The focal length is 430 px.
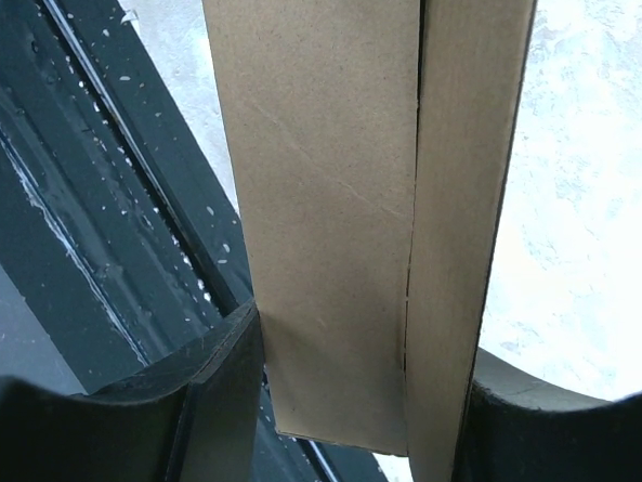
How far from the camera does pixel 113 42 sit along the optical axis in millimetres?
247

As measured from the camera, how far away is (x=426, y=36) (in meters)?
0.082

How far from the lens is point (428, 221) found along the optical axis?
0.294 ft

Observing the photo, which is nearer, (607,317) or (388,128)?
(388,128)

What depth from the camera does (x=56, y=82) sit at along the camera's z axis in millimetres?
251

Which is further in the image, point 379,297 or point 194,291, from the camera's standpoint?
point 194,291

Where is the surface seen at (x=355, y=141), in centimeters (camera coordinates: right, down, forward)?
(0.8, -2.2, 9.6)

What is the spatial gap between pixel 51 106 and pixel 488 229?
274mm

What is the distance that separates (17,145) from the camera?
0.258 meters

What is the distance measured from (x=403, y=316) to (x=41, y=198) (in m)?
0.247

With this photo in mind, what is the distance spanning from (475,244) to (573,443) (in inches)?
1.26

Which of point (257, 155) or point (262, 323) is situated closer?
point (257, 155)

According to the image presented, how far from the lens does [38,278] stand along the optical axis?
27.4 centimetres

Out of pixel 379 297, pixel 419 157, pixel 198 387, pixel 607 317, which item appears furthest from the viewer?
pixel 607 317

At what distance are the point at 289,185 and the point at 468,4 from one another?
5.7cm

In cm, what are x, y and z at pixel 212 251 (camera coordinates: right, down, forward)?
(-6.8, 0.7, 27.1)

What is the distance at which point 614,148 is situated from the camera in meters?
0.224

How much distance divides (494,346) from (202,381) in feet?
0.738

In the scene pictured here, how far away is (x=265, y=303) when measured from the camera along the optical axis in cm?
12.7

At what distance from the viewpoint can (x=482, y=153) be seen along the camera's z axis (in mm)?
62

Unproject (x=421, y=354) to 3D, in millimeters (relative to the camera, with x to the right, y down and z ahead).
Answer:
(25, 28, 102)

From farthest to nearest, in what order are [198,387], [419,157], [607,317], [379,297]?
[607,317]
[379,297]
[419,157]
[198,387]

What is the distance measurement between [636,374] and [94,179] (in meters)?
0.349
